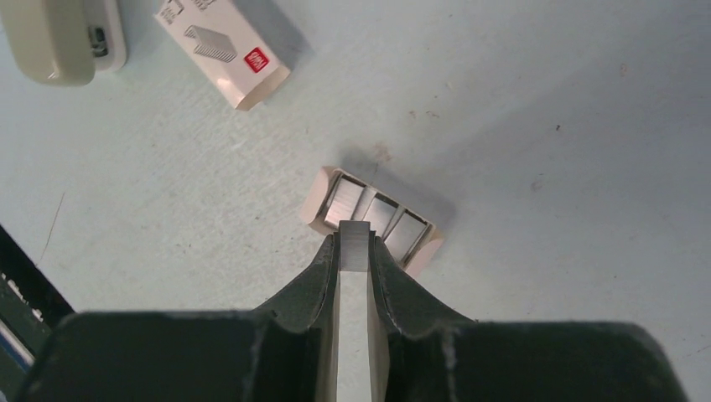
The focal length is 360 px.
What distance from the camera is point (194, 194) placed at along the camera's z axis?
208mm

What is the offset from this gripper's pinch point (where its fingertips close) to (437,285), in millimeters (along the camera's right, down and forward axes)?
(43, 27, 39)

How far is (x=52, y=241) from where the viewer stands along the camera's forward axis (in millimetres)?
252

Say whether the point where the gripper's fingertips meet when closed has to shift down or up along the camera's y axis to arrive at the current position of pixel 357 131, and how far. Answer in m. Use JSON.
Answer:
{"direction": "up", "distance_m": 0.050}

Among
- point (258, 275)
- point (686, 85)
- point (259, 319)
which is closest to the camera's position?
point (259, 319)

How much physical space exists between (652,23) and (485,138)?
0.07 meters

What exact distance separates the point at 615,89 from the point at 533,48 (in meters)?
0.04

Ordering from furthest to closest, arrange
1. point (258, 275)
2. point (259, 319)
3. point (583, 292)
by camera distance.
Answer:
point (258, 275), point (583, 292), point (259, 319)

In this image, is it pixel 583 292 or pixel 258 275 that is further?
pixel 258 275

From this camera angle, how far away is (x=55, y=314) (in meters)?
0.28

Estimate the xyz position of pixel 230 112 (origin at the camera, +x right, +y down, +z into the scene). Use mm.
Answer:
(-66, -45, 185)

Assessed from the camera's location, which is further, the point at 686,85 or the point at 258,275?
the point at 258,275

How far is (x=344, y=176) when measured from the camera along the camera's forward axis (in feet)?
0.57

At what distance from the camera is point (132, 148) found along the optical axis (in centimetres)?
20.8

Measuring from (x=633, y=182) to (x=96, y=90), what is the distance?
0.895 ft

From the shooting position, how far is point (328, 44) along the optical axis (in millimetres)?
162

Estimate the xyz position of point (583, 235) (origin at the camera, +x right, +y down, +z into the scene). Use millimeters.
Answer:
(102, 16, 162)

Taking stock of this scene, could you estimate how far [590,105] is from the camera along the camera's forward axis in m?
0.14

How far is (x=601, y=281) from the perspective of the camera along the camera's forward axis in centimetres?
16.7

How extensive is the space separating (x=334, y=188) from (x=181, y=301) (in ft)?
0.47

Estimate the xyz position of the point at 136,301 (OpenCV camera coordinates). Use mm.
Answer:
(-155, 70, 251)

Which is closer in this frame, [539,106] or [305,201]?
[539,106]

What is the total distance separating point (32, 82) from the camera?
210 millimetres

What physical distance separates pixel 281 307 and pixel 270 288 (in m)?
0.15

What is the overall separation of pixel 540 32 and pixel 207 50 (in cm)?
13.6

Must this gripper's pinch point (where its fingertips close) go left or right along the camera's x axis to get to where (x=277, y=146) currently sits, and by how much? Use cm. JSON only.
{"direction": "left", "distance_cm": 4.0}

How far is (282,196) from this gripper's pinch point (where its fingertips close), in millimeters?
62
